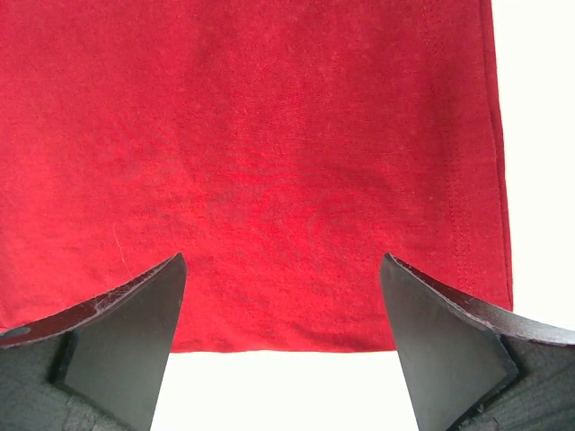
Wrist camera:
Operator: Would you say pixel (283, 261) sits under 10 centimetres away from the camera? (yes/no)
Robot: no
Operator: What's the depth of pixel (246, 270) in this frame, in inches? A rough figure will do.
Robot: 10 inches
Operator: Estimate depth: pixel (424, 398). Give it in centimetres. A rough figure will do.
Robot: 10 centimetres
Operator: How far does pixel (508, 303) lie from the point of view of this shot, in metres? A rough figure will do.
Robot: 0.21 metres
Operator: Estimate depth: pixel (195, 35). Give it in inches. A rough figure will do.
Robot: 8 inches
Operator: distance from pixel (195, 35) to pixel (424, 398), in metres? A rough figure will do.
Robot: 0.21 metres
